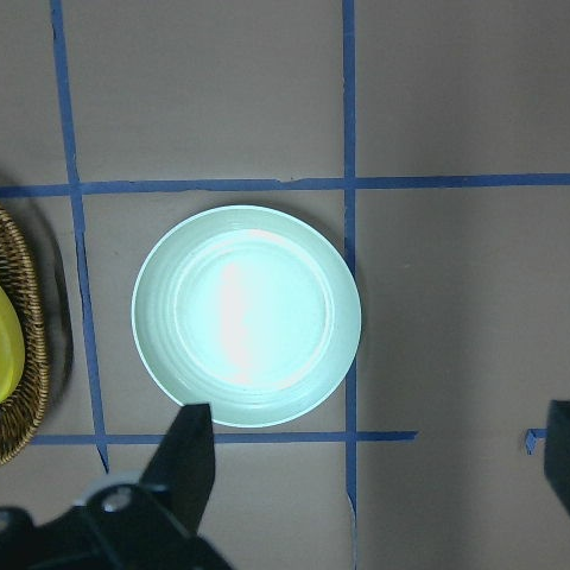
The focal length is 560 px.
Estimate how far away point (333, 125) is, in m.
0.464
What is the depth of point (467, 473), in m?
0.533
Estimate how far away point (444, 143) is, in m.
0.468
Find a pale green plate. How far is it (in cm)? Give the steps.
Location: (246, 303)
Opposite edges: (143, 265), (350, 365)
Size in pixels = sqrt((350 - 143)^2 + (365 - 265)^2) = 230 px
Actual size: about 19.7 cm
Depth = focal length * actual size / size in pixels = 560 * 19.7 / 230 = 48.0 cm
